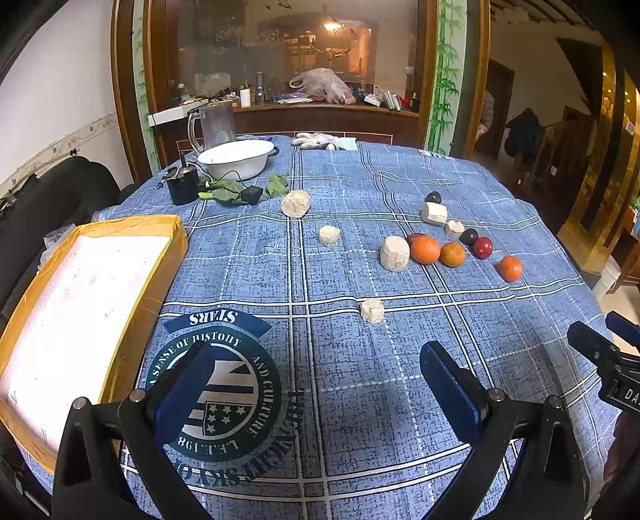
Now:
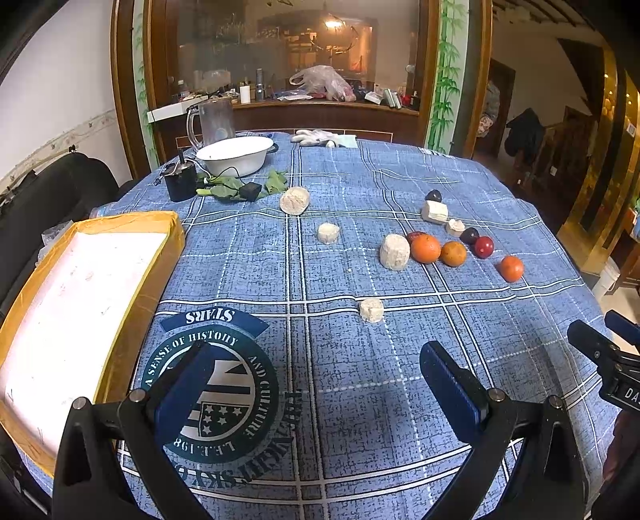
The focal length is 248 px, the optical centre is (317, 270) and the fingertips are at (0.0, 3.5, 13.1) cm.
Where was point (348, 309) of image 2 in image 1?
[349, 310]
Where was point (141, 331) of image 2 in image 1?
[146, 333]
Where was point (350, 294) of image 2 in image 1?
[351, 295]
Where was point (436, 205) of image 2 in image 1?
[435, 207]
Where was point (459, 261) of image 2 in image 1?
[459, 261]
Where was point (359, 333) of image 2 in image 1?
[360, 333]
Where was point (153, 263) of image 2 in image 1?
[157, 266]
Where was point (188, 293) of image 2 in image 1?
[191, 295]
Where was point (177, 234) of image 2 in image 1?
[180, 237]
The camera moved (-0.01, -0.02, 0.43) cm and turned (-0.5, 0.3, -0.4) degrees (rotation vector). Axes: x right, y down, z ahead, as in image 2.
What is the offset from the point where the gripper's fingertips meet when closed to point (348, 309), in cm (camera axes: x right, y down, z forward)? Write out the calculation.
Same point in image 1: (349, 310)
Lens distortion: small
With the camera's turn undone = (349, 310) rotated by (0.5, -0.3, 0.4) degrees = (347, 308)
Disparity in x = 347 − 348 = -1 px, too small to triangulate
Depth by eye ≈ 20.4 cm
Right of the camera = (x − centre x) × depth / focal length = (348 − 317) × 20.4 / 248 = 2.5 cm
Down from the camera = (y − centre y) × depth / focal length = (309 − 270) × 20.4 / 248 = 3.2 cm
From the fingertips = (right, down, depth) − fingertips = (2.5, 3.2, 20.4) − (0.0, 3.5, 13.1) = (2.5, -0.3, 7.3) cm
Between the fingers? no
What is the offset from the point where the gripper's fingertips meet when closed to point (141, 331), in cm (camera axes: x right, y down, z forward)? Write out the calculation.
Same point in image 1: (146, 333)
Lens distortion: too large to triangulate
Depth by eye ≈ 16.2 cm
Right of the camera ≈ -14.5 cm
Down from the camera ≈ 5.0 cm
From the fingertips = (right, down, depth) − fingertips = (-14.5, 5.0, 16.2) − (0.0, 3.5, 13.1) = (-14.5, 1.5, 3.1) cm
Between the fingers? no
